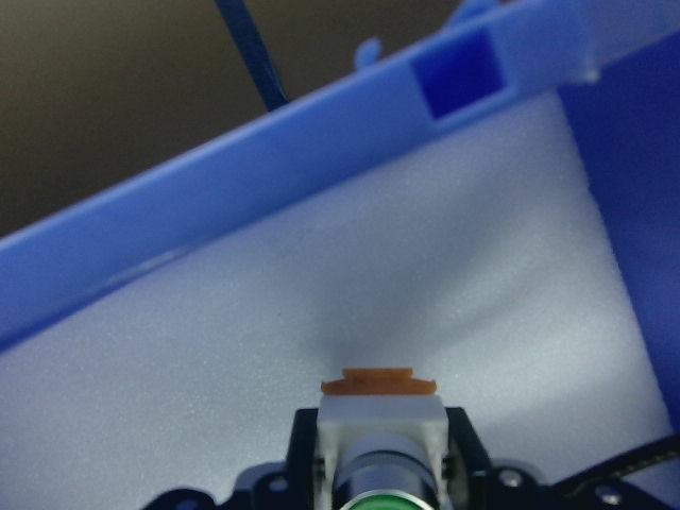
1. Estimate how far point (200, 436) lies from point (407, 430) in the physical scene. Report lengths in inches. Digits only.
4.8
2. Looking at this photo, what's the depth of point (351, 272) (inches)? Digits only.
8.2
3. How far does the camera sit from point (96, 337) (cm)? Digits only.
21.2
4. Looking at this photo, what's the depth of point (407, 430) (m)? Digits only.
0.138
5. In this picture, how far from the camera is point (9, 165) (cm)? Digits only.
20.0
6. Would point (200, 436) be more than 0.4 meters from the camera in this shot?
Nope
